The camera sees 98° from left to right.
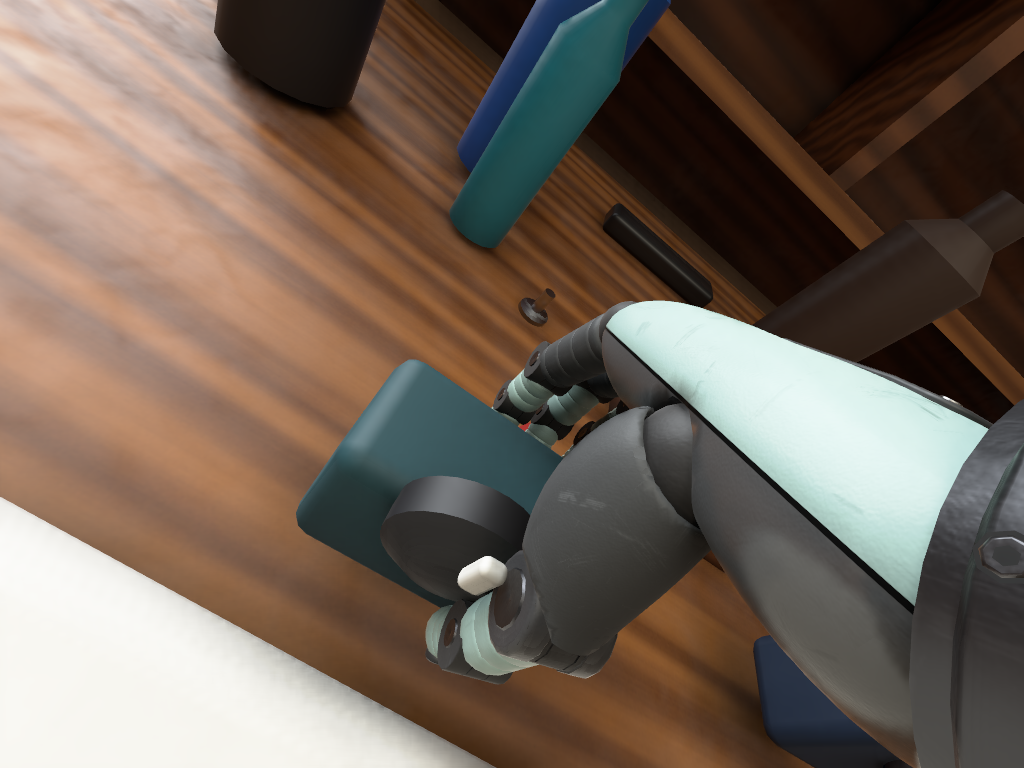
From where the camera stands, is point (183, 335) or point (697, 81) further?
point (697, 81)

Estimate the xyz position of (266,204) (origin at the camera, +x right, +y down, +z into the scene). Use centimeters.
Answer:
(-15.0, -11.0, 27.4)

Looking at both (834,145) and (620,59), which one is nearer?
(620,59)

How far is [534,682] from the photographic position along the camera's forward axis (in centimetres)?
20.7

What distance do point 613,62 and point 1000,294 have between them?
3.120ft

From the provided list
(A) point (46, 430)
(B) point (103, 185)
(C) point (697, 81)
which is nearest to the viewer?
(A) point (46, 430)

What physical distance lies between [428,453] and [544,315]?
0.26 m

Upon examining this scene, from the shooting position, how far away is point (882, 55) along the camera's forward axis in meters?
0.64

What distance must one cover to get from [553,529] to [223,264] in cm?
23.7

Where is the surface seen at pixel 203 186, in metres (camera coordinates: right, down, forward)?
(-0.175, -0.112, 0.254)

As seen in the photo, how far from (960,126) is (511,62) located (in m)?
0.74

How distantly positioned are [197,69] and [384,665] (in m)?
0.39

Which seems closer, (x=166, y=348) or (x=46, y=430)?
(x=46, y=430)

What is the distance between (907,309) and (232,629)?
0.57 meters

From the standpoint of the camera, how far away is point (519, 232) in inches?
17.49

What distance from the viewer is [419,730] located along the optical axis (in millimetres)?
129

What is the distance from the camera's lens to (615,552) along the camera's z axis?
0.247 feet

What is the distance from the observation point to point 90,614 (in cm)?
9.9

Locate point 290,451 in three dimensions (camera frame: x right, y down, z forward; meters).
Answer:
(-0.100, 0.030, 0.201)

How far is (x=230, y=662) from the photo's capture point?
4.26 inches

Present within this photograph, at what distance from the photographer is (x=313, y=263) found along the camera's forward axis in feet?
0.89

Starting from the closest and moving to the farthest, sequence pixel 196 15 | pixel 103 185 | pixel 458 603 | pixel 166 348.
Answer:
pixel 458 603 < pixel 166 348 < pixel 103 185 < pixel 196 15

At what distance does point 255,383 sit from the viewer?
209 millimetres
